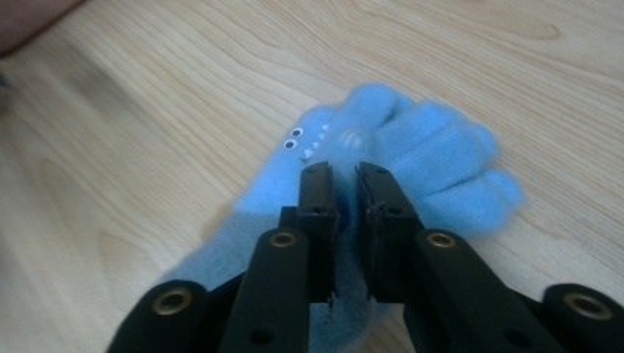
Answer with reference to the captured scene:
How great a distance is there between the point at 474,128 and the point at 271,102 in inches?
3.78

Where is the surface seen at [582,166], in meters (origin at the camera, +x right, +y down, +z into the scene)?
(0.115, -0.004, 0.135)

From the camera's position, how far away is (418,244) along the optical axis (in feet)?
0.221

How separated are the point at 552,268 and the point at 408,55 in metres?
0.116

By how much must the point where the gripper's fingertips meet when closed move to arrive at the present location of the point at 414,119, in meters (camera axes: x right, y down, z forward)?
(0.028, -0.027, 0.002)

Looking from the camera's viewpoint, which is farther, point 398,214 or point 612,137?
point 612,137

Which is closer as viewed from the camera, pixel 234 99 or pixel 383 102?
pixel 383 102

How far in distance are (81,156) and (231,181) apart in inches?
3.28

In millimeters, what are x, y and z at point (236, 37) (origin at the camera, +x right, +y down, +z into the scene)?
(-43, -80, 183)

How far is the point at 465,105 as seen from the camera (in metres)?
0.151

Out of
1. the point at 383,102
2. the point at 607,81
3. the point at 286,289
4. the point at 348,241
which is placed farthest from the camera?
the point at 607,81

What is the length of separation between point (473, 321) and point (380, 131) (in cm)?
7.6

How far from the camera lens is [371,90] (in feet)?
0.430

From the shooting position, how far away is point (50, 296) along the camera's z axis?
0.452 ft

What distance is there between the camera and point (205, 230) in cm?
14.2

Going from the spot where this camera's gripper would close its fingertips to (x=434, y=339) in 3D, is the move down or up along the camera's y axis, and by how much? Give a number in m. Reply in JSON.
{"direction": "down", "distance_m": 0.023}

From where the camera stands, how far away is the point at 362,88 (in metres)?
0.133

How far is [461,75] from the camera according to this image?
15.8 centimetres

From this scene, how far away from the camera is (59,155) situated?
0.542 feet

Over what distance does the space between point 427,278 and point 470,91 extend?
0.124 metres

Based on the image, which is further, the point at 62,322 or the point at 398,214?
the point at 62,322

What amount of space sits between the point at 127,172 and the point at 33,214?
0.049 meters

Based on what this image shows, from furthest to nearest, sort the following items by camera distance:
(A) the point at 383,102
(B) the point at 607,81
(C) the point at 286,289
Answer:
(B) the point at 607,81 > (A) the point at 383,102 > (C) the point at 286,289

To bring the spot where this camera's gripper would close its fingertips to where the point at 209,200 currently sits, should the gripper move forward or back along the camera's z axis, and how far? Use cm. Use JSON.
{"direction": "forward", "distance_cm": 3.4}

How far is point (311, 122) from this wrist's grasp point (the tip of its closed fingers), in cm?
3.4

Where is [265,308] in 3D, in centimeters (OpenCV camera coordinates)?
(-0.7, 2.1, 5.2)

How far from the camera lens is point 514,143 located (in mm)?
142
